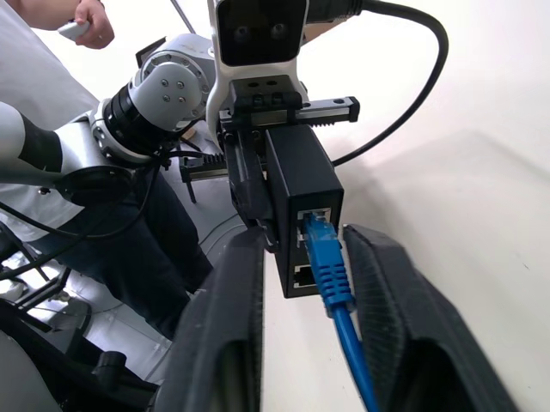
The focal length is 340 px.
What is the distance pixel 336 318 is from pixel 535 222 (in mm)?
182

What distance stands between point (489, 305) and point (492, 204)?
0.072 meters

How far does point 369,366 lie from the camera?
0.073 meters

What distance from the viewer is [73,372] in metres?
0.386

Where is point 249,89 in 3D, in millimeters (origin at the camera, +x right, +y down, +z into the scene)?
(-10, -56, 164)

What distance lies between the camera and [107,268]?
691mm

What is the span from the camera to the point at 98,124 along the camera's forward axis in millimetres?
269

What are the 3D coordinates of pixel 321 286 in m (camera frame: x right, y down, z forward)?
(0.014, 0.021, 0.089)

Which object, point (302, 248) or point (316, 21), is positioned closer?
point (302, 248)

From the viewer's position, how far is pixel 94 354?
1.777ft

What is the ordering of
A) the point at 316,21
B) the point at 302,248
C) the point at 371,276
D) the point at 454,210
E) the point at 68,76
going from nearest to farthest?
the point at 371,276
the point at 302,248
the point at 316,21
the point at 454,210
the point at 68,76

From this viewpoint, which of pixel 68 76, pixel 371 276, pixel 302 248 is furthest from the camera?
pixel 68 76

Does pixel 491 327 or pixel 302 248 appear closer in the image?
pixel 302 248

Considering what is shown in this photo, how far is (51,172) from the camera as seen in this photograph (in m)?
0.279

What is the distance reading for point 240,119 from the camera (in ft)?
0.527

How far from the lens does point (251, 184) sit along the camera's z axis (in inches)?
5.38

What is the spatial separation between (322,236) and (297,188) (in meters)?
0.018

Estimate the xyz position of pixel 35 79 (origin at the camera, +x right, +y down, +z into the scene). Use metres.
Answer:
(-0.415, -0.224, 0.593)

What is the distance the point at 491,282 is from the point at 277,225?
139 mm

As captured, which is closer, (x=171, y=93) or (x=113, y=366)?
(x=171, y=93)

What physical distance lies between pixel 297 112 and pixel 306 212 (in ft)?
0.241

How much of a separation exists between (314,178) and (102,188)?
0.246m

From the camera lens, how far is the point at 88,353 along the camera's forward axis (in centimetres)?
52.8
